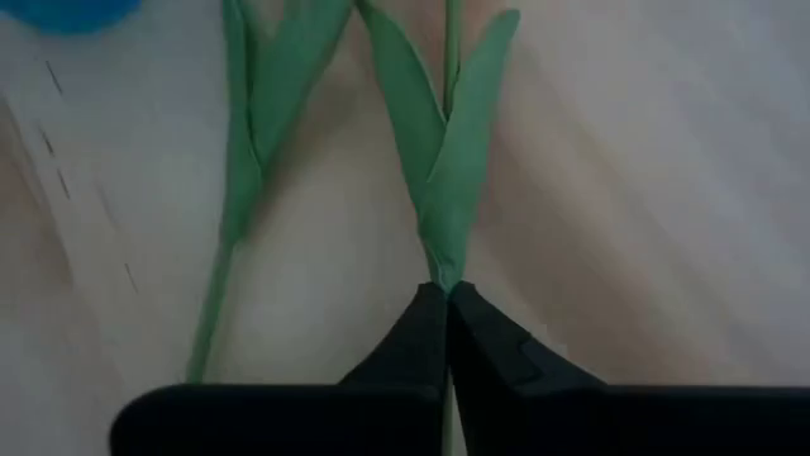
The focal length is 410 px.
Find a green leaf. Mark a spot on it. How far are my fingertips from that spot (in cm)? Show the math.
Where the fingertips would meet: pixel (449, 299), depth ~ 10.9 cm
Green leaf: pixel (414, 112), depth ~ 13.1 cm
Forward = object depth - fingertip depth = 13.1 - 10.9 = 2.2 cm
Right of the fingertips ~ -0.9 cm
Down from the fingertips ~ -5.6 cm
Total distance = sqrt(forward**2 + right**2 + down**2) = sqrt(2.2**2 + (-0.9)**2 + (-5.6)**2) = 6.1 cm
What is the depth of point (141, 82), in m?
0.132
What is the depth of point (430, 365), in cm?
6.3
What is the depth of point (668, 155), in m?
0.133
